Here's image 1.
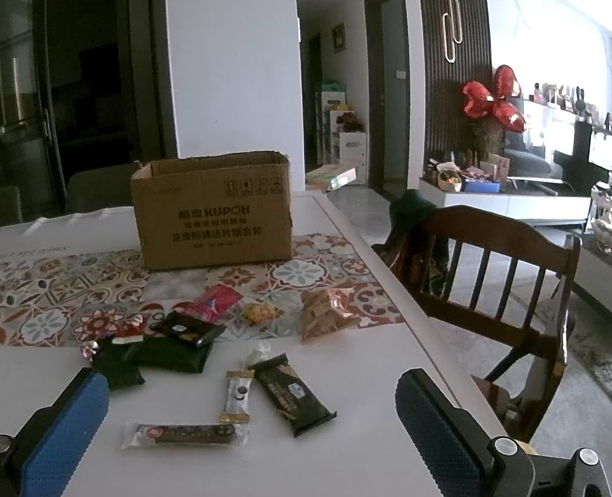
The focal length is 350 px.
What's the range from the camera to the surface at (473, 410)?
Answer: 27.4 centimetres or so.
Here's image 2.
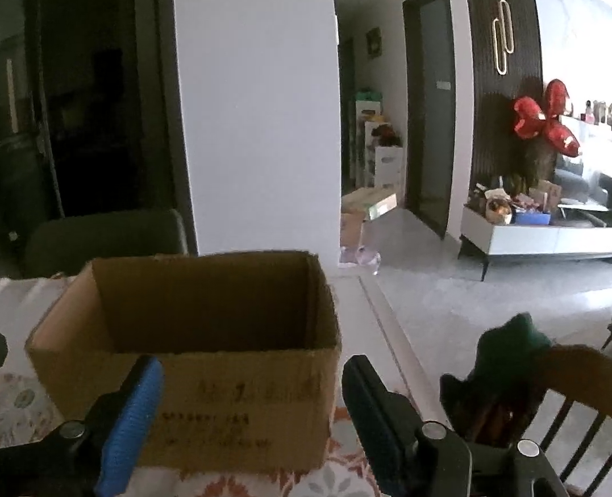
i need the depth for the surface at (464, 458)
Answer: Roughly 6.4 centimetres.
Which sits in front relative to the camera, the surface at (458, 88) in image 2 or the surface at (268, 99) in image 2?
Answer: The nearer one is the surface at (268, 99) in image 2.
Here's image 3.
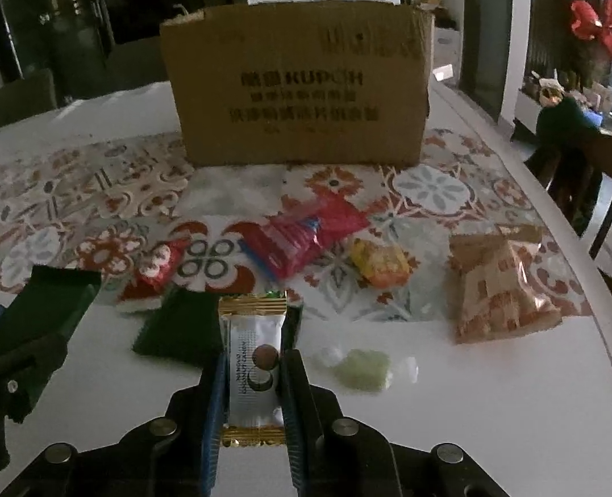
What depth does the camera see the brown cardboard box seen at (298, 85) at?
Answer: The camera is 27.7 centimetres from the brown cardboard box seen at (298, 85).
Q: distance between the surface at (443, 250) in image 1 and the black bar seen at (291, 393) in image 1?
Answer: Around 49.0 centimetres, point to point.
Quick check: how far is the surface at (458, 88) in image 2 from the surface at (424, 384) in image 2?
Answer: roughly 243.1 centimetres
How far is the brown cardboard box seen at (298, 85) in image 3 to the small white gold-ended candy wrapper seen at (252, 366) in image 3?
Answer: Roughly 24.4 centimetres in a straight line.
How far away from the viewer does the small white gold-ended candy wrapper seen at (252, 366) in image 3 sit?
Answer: The small white gold-ended candy wrapper seen at (252, 366) in image 3 sits about 11.0 centimetres away.
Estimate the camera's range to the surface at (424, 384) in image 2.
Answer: Around 36.9 centimetres.
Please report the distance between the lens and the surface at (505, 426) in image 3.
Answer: The surface at (505, 426) in image 3 sits about 14.5 centimetres away.
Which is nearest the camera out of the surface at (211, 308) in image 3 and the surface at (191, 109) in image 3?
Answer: The surface at (211, 308) in image 3, I think.
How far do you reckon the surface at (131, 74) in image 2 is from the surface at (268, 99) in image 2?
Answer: It comes to 65.5 centimetres.
